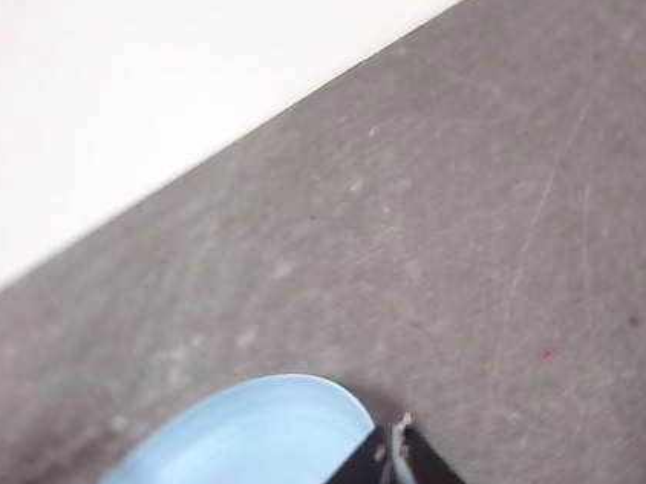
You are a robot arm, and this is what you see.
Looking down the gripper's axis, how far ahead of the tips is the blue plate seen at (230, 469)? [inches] 7.1 inches more.
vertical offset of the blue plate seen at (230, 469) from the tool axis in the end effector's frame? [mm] Move 128 millimetres down.
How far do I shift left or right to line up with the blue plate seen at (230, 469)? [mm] My estimate is 82 millimetres to the left.
